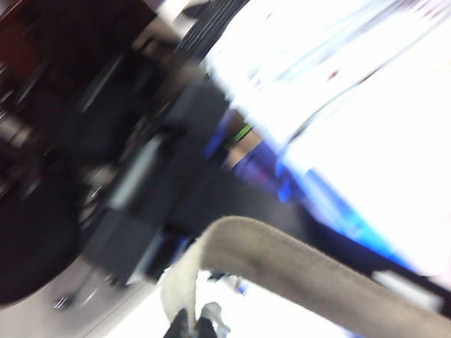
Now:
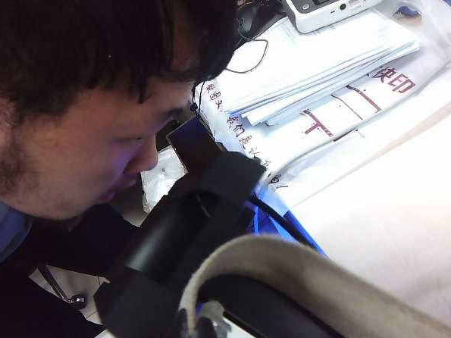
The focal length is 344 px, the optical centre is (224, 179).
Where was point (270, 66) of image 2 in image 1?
[285, 13]
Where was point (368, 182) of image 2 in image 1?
[399, 122]
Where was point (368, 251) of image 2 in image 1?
[403, 193]
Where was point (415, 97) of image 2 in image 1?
[445, 23]
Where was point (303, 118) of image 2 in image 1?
[325, 64]
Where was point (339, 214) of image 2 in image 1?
[371, 158]
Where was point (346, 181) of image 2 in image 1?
[375, 124]
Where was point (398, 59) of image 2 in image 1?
out of view
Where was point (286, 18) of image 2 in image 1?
out of view
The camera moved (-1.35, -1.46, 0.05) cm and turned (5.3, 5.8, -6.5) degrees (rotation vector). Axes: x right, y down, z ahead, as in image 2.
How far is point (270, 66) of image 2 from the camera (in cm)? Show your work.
Same point in image 1: (285, 13)
Lens distortion: small
Corrected for the turn = (285, 13) rotated by (-5.3, -5.8, 6.5) degrees = (264, 58)
Disparity in y = 58 - 66 = -8 px, too small to triangulate
Estimated depth: about 67.5 cm
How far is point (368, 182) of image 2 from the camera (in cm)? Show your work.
Same point in image 1: (399, 122)
Lens distortion: small
Corrected for the turn = (399, 122) rotated by (-5.3, -5.8, 6.5) degrees = (359, 173)
Disparity in x = 359 - 368 = -9 px, too small to triangulate
Estimated depth: about 55.4 cm
